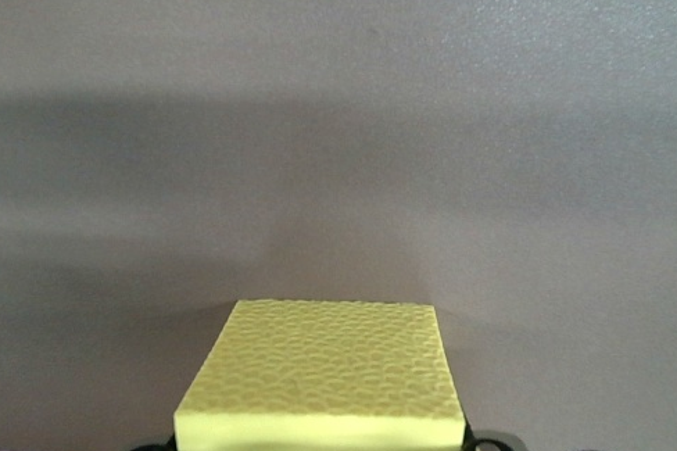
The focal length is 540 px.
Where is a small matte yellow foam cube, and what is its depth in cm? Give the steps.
Position in the image: (321, 418)
Endpoints: (175, 417), (462, 417)
Size in pixels = 462 - 175 = 287 px
True size ≈ 5.7 cm
Distance from the camera = focal length * true size / size in pixels = 540 * 5.7 / 287 = 10.7 cm
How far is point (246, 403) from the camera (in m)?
0.11
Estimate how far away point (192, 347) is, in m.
0.17
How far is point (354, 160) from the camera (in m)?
0.15
